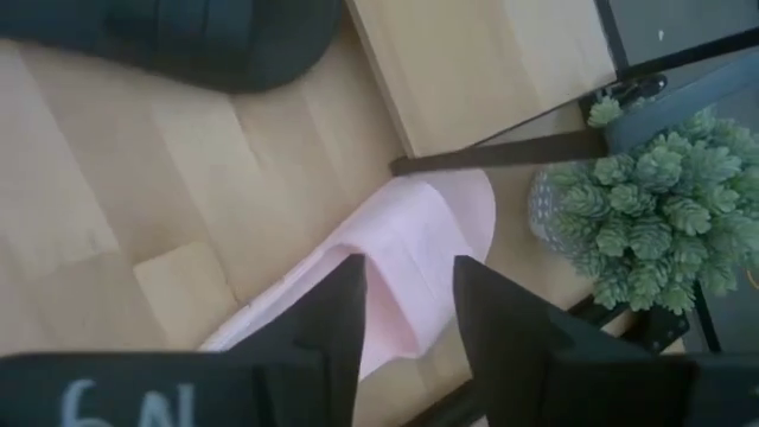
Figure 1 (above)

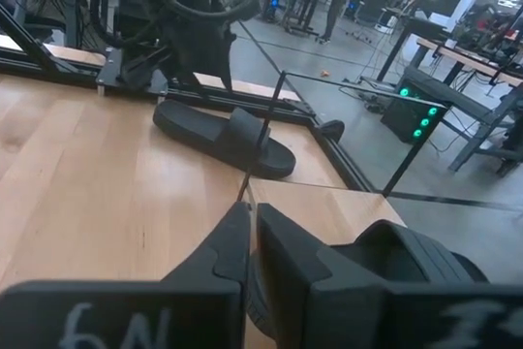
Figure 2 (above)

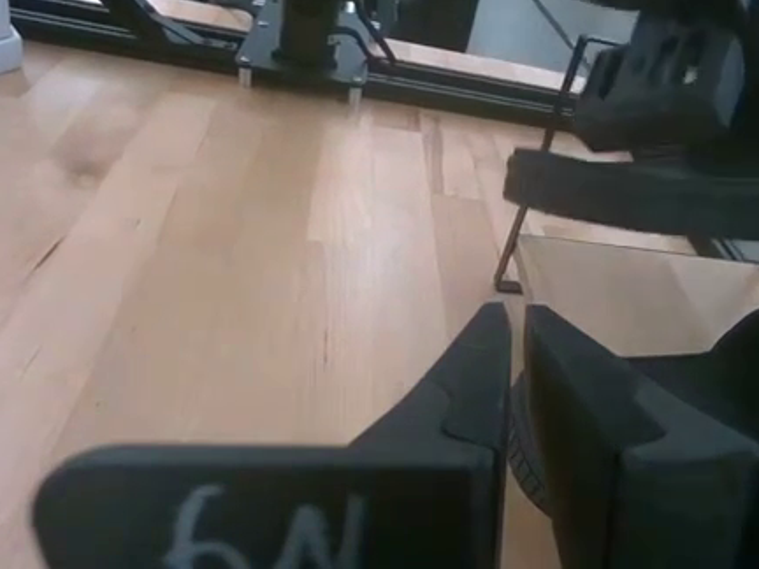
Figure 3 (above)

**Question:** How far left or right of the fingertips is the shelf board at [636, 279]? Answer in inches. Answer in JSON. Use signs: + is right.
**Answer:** {"right_in": 4.1}

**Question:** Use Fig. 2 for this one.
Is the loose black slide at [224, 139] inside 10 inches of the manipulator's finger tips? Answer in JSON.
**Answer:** {"value": false}

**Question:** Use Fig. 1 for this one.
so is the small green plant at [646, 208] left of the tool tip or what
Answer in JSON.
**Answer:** {"value": false}

